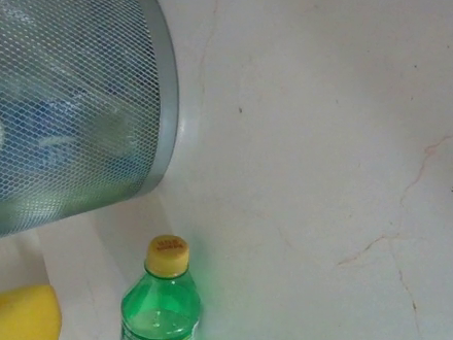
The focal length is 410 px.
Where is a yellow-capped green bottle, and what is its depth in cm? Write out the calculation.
Position in the image: (162, 328)
Opposite edges: (122, 320), (198, 324)
Size in pixels = √((198 − 122)² + (324 − 320)²) = 76 px
Physical size ≈ 5.6 cm
Distance from the camera = focal length × physical size / size in pixels = 410 × 5.6 / 76 = 30.2 cm
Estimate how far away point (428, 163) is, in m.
0.176
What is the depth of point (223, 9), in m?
0.257
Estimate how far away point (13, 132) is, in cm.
23.7
